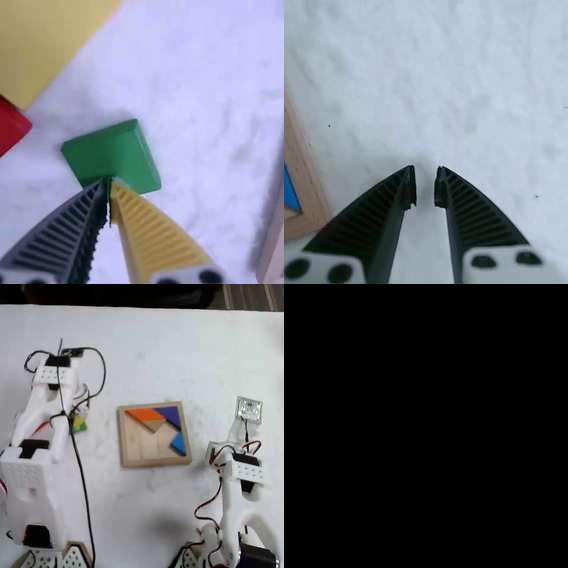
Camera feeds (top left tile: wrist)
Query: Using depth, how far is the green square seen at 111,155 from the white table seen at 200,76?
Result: Approximately 50 millimetres
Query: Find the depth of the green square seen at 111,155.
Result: Approximately 118 millimetres
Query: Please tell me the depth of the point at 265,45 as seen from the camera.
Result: Approximately 105 millimetres
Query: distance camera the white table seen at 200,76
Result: Approximately 110 millimetres
